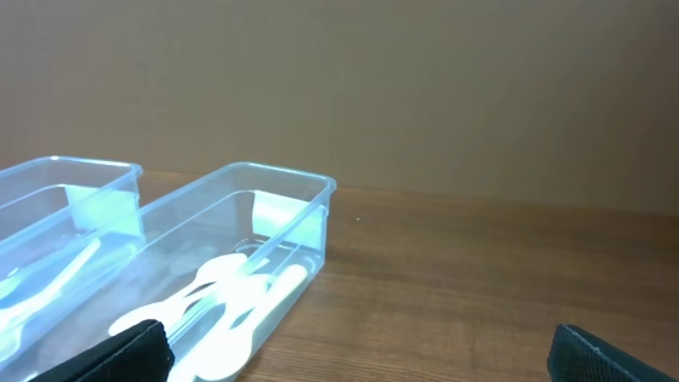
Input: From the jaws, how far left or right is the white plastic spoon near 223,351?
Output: Left by 10 centimeters.
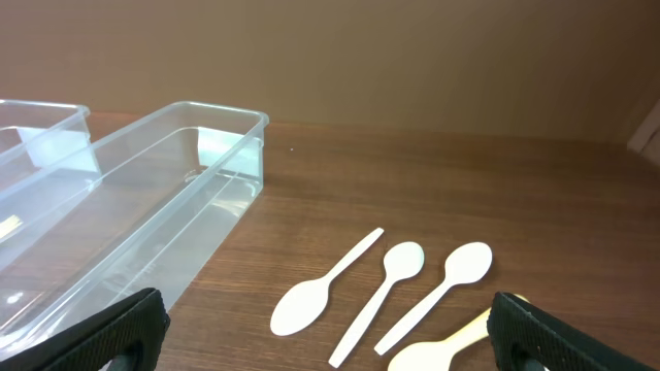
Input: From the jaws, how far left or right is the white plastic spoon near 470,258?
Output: Right by 15 centimeters.
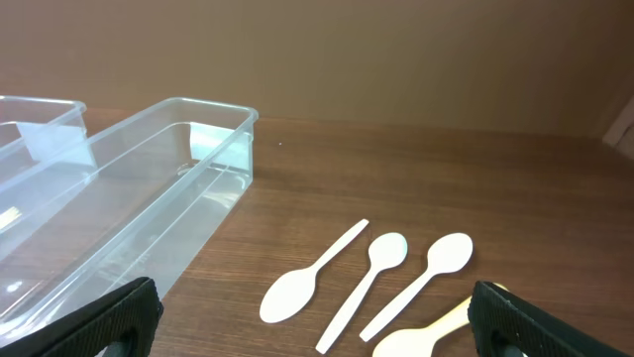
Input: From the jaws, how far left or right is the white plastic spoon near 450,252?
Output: Right by 14 centimeters.
